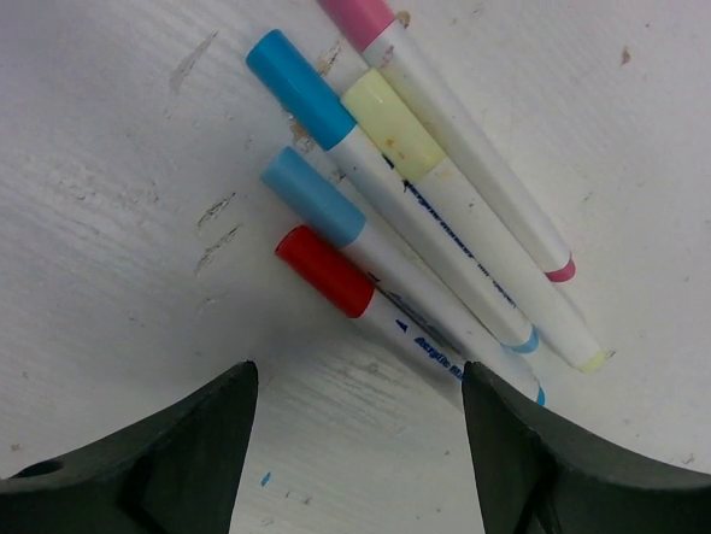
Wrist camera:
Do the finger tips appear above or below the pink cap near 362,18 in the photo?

below

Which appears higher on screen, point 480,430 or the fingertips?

the fingertips

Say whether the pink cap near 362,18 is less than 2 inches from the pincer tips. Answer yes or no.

no

